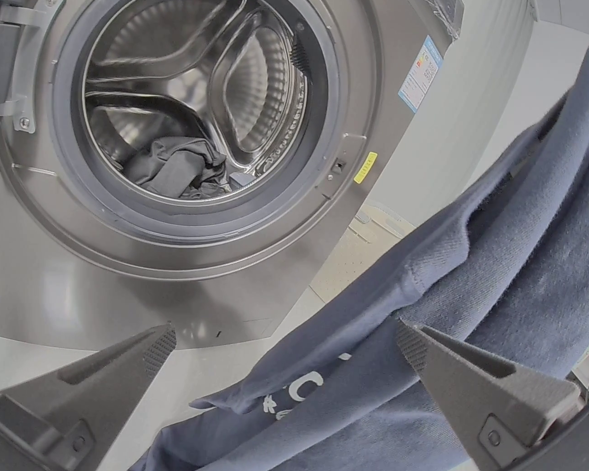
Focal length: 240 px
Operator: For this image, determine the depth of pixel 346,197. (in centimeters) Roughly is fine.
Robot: 38 centimeters.
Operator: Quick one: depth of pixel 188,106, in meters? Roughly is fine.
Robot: 0.42 meters.
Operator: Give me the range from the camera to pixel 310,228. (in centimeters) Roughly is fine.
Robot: 39 centimeters.
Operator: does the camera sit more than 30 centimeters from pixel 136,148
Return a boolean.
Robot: True
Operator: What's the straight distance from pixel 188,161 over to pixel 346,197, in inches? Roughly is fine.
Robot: 11 inches.
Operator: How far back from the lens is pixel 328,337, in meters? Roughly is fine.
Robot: 0.12 meters.
